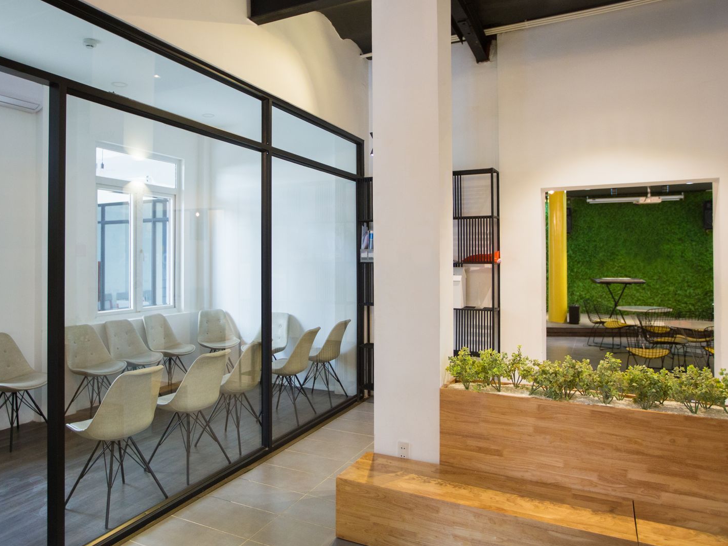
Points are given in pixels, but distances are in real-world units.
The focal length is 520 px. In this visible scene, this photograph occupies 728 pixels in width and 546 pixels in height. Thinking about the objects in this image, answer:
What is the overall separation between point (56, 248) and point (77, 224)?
0.68 feet

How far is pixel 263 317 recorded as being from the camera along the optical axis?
4.36 metres

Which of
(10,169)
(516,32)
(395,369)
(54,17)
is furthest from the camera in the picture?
(516,32)

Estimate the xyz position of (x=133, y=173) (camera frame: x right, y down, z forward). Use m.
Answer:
(-1.40, -0.61, 3.05)

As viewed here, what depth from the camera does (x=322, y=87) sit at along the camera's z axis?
5.26 meters

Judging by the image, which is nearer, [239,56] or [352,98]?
[239,56]

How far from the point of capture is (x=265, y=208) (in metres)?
4.32

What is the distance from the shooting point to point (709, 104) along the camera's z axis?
16.4 feet

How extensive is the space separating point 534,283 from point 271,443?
10.2 feet

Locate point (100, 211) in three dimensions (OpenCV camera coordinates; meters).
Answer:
(-1.51, -0.35, 2.88)

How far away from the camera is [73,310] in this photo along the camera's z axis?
9.01 feet

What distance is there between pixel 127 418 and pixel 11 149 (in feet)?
10.1

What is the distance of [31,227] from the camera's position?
4.67 m

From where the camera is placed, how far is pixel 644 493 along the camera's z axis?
284 cm

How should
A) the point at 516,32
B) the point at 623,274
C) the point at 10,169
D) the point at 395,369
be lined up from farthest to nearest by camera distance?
the point at 623,274
the point at 516,32
the point at 10,169
the point at 395,369

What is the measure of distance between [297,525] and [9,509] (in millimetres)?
1856

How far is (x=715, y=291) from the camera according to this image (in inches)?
200

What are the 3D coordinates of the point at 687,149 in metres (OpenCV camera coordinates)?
(3.00, -1.16, 5.07)

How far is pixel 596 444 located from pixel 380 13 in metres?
2.90

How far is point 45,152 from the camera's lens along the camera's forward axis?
446 cm

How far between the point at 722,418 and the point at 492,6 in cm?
414

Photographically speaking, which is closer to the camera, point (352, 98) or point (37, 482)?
point (37, 482)

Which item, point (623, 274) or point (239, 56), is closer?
point (239, 56)
